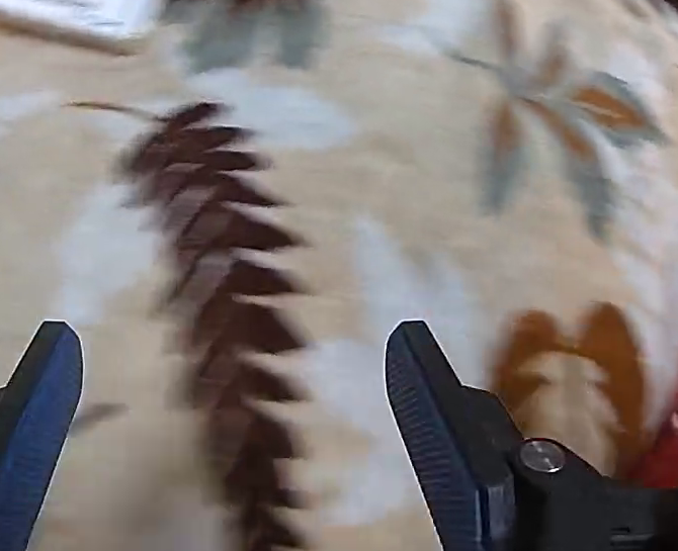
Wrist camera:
Question: By how much does the camera's distance to pixel (649,333) exceed its distance to pixel (90,216)?
(1) 0.050 m (2) 0.027 m
Answer: (1) 0.050 m

Question: Distance of pixel (205,281) relative to pixel (479,153)?
(1) 0.047 m (2) 0.081 m (3) 0.142 m (4) 0.247 m
Answer: (3) 0.142 m

Question: the depth at pixel (205,281)?
(1) 0.298 m (2) 0.421 m (3) 0.210 m
Answer: (3) 0.210 m

